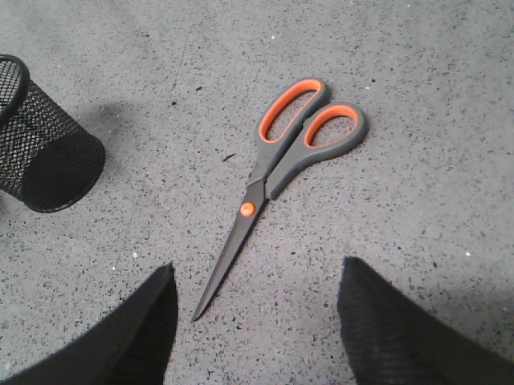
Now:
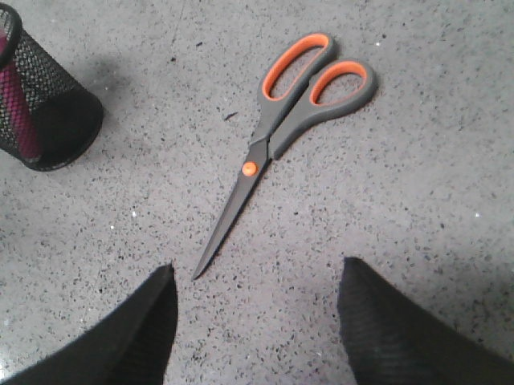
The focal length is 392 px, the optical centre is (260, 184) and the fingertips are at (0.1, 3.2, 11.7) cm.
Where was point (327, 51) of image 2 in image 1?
[320, 95]
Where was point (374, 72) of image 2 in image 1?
[365, 115]
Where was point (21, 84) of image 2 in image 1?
[27, 131]
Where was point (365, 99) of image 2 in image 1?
[356, 140]
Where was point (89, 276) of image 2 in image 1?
[90, 318]
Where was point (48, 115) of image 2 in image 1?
[52, 159]
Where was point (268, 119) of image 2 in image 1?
[265, 160]
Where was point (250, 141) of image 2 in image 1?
[248, 182]
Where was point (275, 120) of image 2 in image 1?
[271, 161]
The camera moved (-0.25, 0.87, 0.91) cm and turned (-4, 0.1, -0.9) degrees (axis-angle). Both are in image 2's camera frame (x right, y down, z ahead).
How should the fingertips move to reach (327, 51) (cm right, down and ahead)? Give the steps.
Same point in image 1: (320, 95)
Lens distortion: small
Corrected for the turn = (320, 95) rotated by (4, -0.1, 0.9) degrees = (322, 67)
Parallax in y = 67 − 51 = 16 px
Pixels from centre = 67 − 184 = -117 px
Depth = (focal length × move down − pixels from centre × move ahead) ÷ parallax = (392 × 0.87 − (-117) × 0.91) ÷ 16 = (341.04 − (-106.47)) ÷ 16 = 447.51 ÷ 16 = 28.0 cm
Right of the camera = (x − centre x) × depth ÷ focal length = (327 − 260) × 28.0 ÷ 392 = 4.8 cm
Down from the camera = (y − centre y) × depth ÷ focal length = (51 − 184) × 28.0 ÷ 392 = -9.5 cm
From the fingertips = (right, down, depth) − fingertips = (4.8, -9.5, 28.0) − (0.1, 3.2, 11.7) = (4.7, -12.7, 16.3) cm
Is that point where the fingertips would close? no
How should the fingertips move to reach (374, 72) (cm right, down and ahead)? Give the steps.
Same point in image 1: (365, 115)
Lens distortion: small
Corrected for the turn = (365, 115) rotated by (4, -0.1, 0.9) degrees = (367, 88)
Parallax in y = 88 − 72 = 16 px
Pixels from centre = 88 − 184 = -96 px
Depth = (focal length × move down − pixels from centre × move ahead) ÷ parallax = (392 × 0.87 − (-96) × 0.91) ÷ 16 = (341.04 − (-87.36)) ÷ 16 = 428.4 ÷ 16 = 26.8 cm
Right of the camera = (x − centre x) × depth ÷ focal length = (374 − 260) × 26.8 ÷ 392 = 7.8 cm
Down from the camera = (y − centre y) × depth ÷ focal length = (72 − 184) × 26.8 ÷ 392 = -7.7 cm
From the fingertips = (right, down, depth) − fingertips = (7.8, -7.7, 26.8) − (0.1, 3.2, 11.7) = (7.7, -10.9, 15.1) cm
Is that point where the fingertips would close? no
